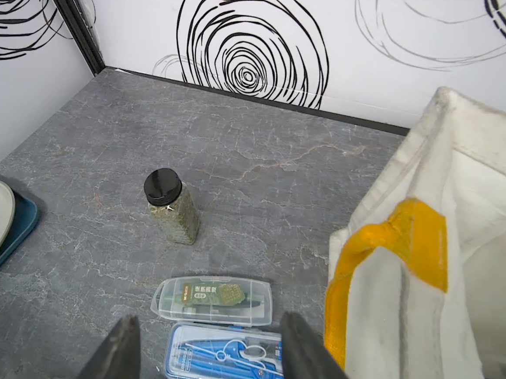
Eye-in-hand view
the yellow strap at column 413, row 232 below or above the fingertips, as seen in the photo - above
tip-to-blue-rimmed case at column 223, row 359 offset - 1.2 centimetres right; 21.3 centimetres down; 11.9 centimetres forward
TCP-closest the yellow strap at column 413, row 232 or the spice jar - the yellow strap
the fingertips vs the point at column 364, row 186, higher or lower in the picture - lower
